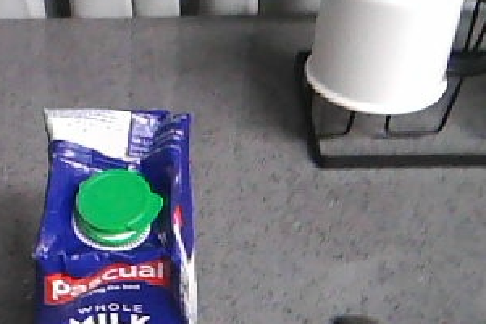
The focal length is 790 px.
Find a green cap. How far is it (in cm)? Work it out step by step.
Location: (118, 205)
Edge pixels: (76, 207), (162, 207)
Size in pixels = 162 - 76 = 86 px
Real size ~ 3.4 cm
Depth = focal length * real size / size in pixels = 790 * 3.4 / 86 = 31.2 cm
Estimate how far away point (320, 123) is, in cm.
62.7
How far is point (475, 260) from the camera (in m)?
0.541
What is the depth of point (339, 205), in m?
0.576
